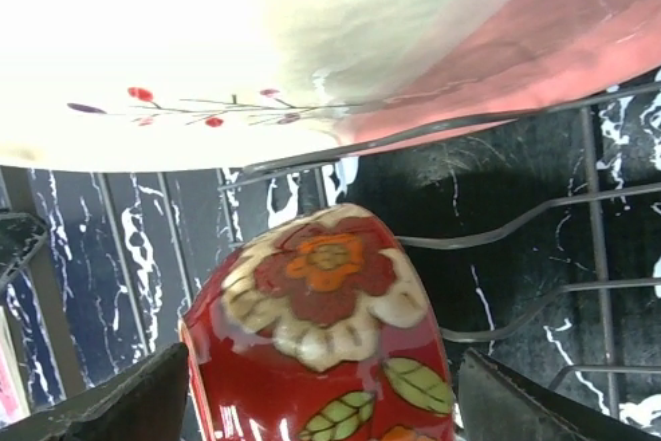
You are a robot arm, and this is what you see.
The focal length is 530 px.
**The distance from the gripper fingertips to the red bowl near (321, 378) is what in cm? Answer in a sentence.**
Distance is 0.8 centimetres.

